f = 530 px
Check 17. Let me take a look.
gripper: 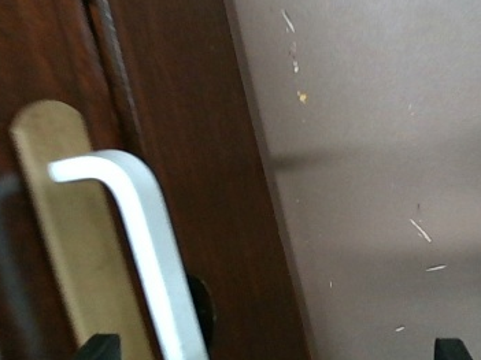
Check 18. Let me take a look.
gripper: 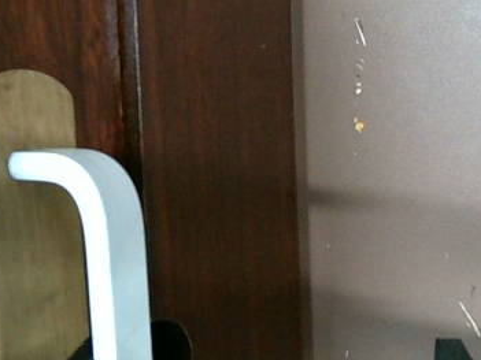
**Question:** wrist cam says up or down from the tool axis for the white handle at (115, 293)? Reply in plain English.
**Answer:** Up, toward the white handle at (115, 293).

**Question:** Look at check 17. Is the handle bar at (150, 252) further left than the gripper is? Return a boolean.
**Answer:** True

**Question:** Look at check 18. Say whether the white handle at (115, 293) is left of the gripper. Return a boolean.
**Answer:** True

